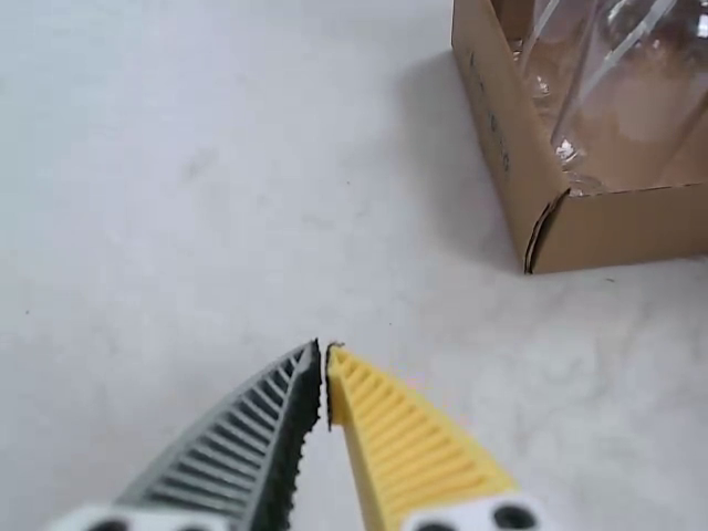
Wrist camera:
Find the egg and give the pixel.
No egg in view, so I can't say.
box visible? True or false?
True.
